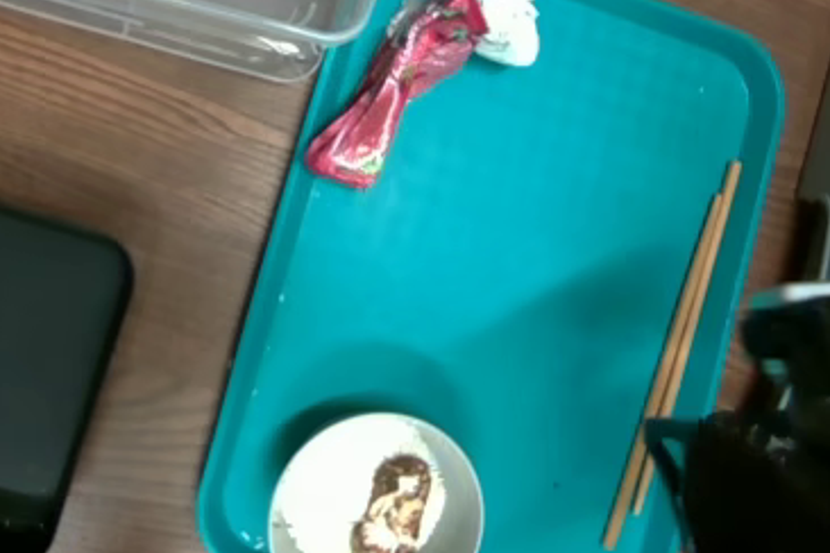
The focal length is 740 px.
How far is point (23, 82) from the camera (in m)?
0.43
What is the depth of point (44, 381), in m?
0.42
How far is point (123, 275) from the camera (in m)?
0.43
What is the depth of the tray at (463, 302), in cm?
48.2
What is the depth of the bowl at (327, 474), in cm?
43.0
